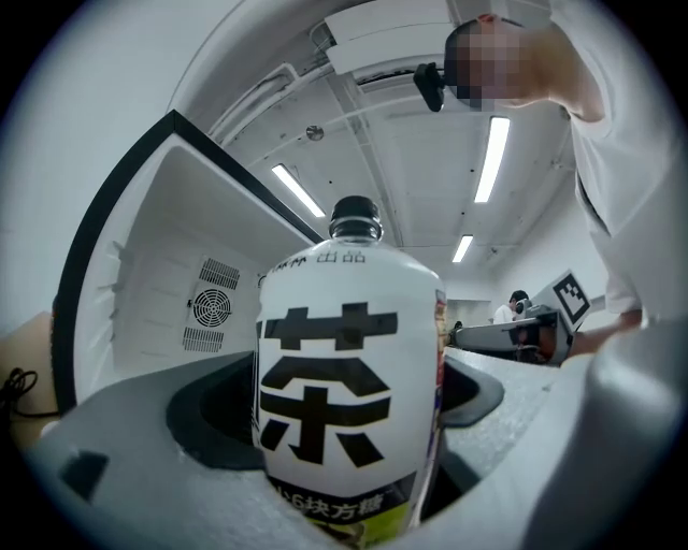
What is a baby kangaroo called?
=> A joey
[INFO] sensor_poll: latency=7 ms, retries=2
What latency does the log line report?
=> 7 ms
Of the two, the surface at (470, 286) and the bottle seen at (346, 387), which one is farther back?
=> The surface at (470, 286).
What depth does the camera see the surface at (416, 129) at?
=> 5.2 feet.
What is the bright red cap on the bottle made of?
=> The bottle's cap isn't bright red; it's black.
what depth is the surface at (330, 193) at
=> 10.8 feet.
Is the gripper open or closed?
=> Partly open, with the bottle between its jaws.
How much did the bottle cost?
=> I can't tell the bottle's price from the photo.
